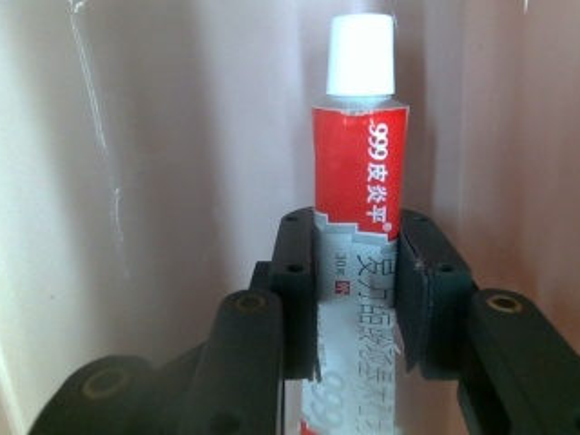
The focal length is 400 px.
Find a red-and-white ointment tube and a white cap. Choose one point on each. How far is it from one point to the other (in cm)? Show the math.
Red-and-white ointment tube: at (359, 116), depth ≈ 7.9 cm
White cap: at (359, 67), depth ≈ 8.0 cm
Gap across the image ≈ 1.0 cm
Depth gap = 8.0 - 7.9 = 0.1 cm
Total distance = sqrt(gap across the image^2 + depth gap^2) = sqrt(1.0^2 + 0.1^2) = 1.0 cm
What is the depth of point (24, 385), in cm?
12.6
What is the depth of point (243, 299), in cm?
7.2
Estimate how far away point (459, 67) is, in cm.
10.6
